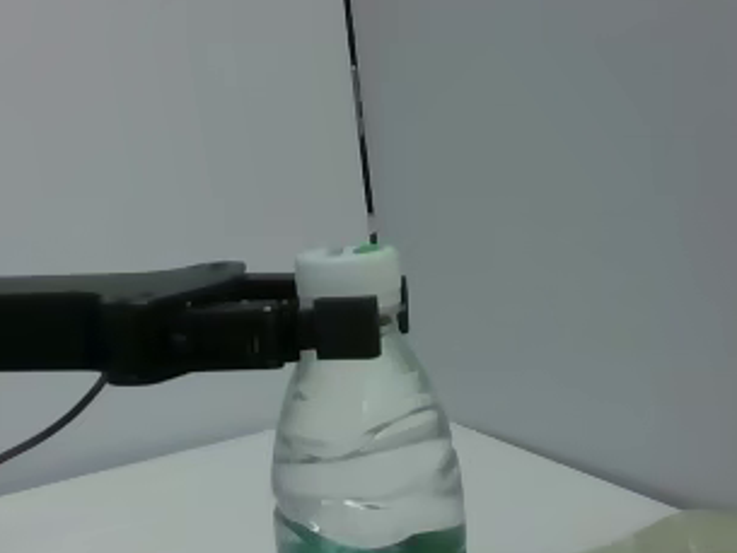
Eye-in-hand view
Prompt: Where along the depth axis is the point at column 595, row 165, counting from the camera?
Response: Approximately 756 mm

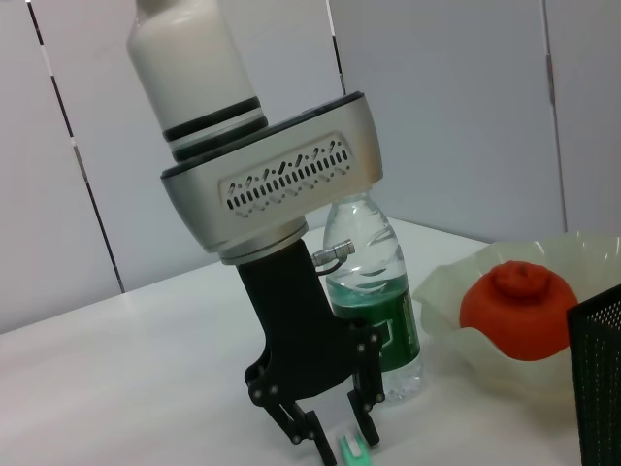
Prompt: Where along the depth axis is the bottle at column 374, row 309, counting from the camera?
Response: Approximately 416 mm

